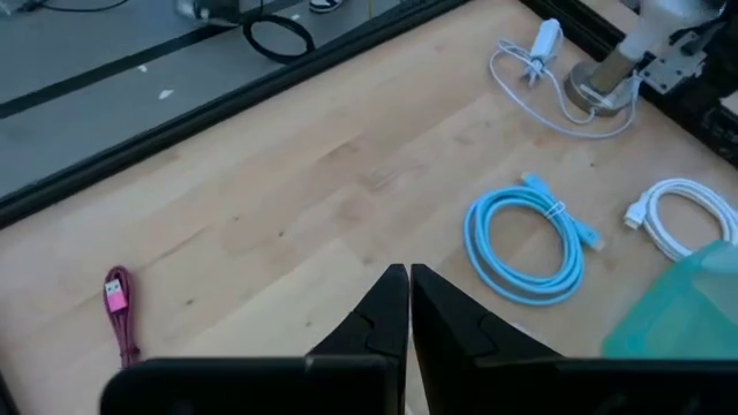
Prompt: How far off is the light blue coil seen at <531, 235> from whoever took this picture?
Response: about 44.7 cm

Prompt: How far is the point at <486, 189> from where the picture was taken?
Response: about 46.8 cm

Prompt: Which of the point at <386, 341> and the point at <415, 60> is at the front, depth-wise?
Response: the point at <386, 341>

